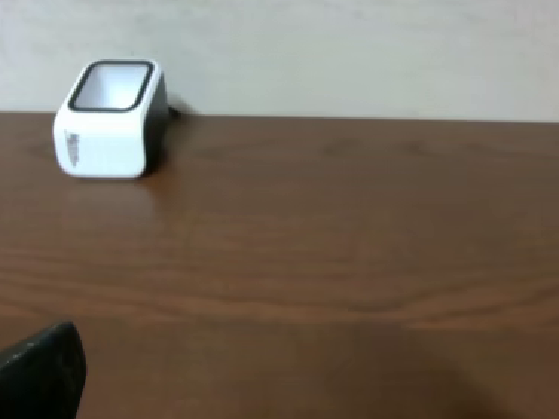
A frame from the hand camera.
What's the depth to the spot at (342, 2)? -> 20.5 in
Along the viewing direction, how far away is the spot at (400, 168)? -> 19.0 in
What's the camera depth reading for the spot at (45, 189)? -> 18.6 in
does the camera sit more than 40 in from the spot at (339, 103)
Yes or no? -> no
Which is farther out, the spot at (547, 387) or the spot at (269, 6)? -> the spot at (269, 6)
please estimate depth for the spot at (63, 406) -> 3.5 in
